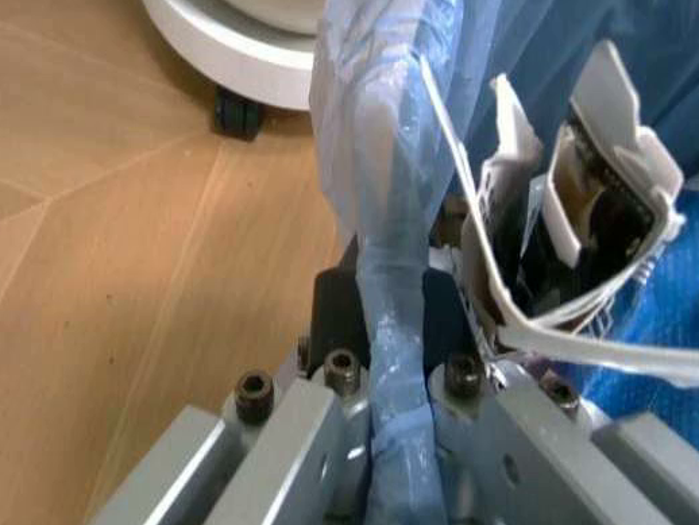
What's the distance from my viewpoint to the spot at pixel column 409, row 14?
102 millimetres.
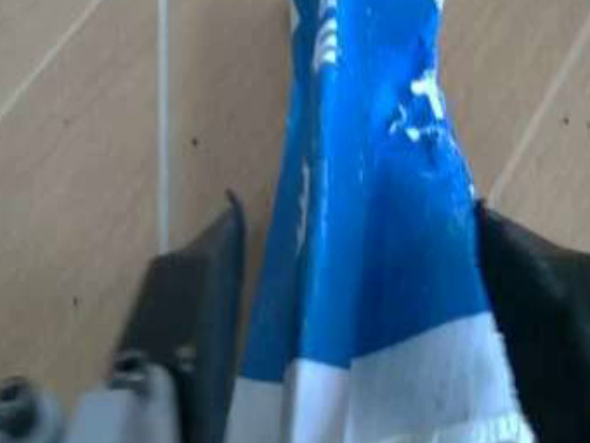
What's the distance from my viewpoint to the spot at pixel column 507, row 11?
194 millimetres.
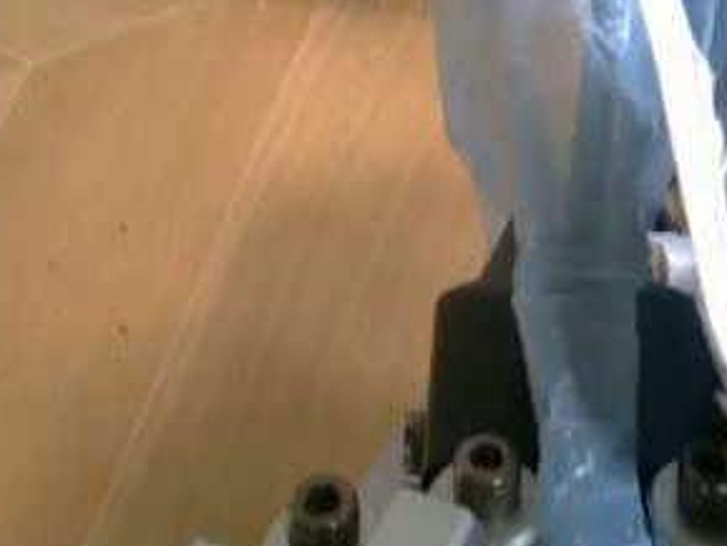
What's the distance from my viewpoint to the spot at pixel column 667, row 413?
99 millimetres.
